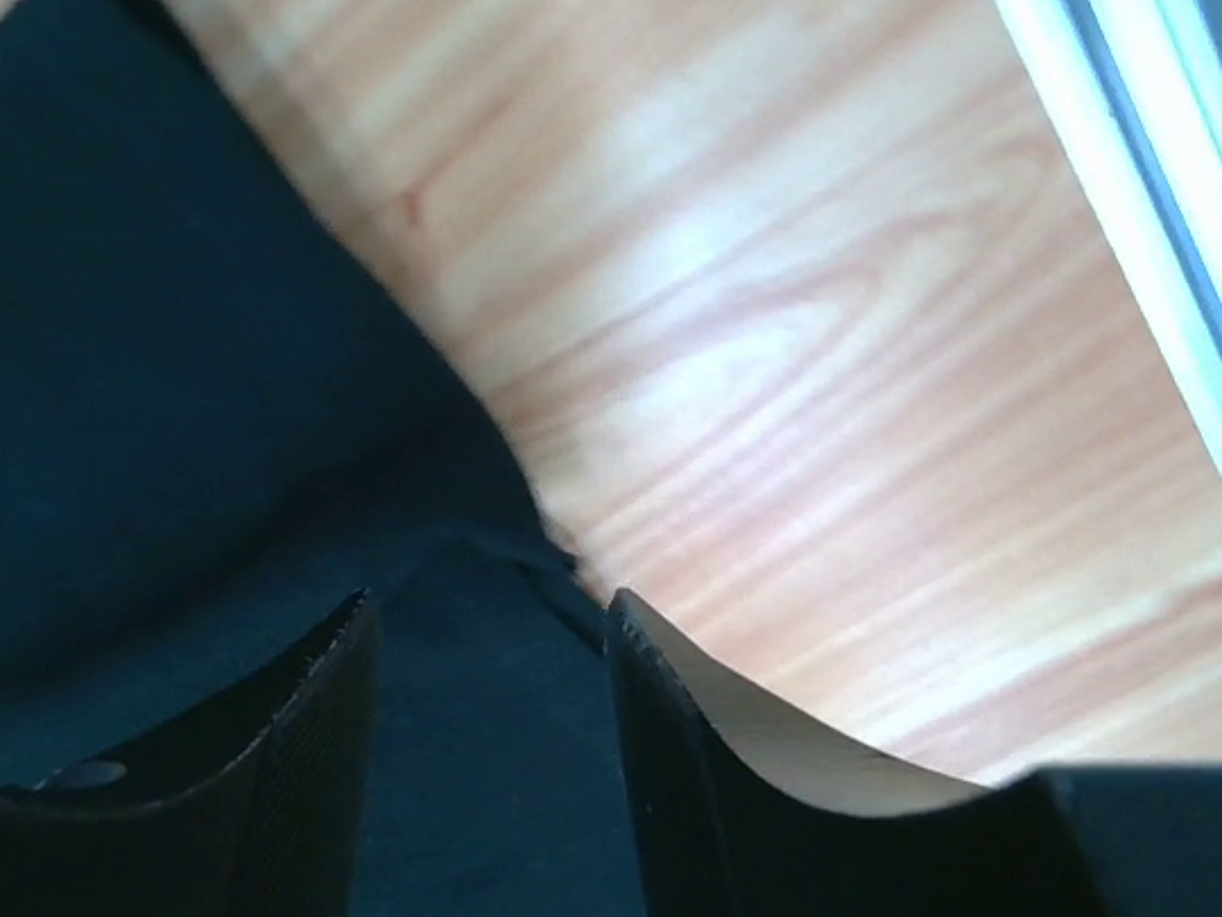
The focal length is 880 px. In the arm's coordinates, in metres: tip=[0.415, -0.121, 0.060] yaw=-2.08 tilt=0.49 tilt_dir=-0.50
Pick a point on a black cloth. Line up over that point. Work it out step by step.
Black cloth: at (116, 422)
Spot straight below the gripper: (497, 540)
Error right in the image ~ -0.076 m
Error up in the image ~ 0.024 m
Image right, in the arm's axes = (cos(yaw), sin(yaw)) = (cos(-2.08), sin(-2.08)) = (-0.487, -0.873)
Image up, in the arm's axes = (-sin(yaw), cos(yaw)) = (0.873, -0.487)
Move = error right * image right + error up * image up = -0.076 * (-0.487, -0.873) + 0.024 * (0.873, -0.487) = (0.058, 0.055) m
Goal = tip + move = (0.415, -0.121) + (0.058, 0.055) = (0.473, -0.066) m
Distance to move = sqrt(0.058**2 + 0.055**2) = 0.080 m
Already lined up (within 0.02 m)? 0.080 >= 0.02, so no
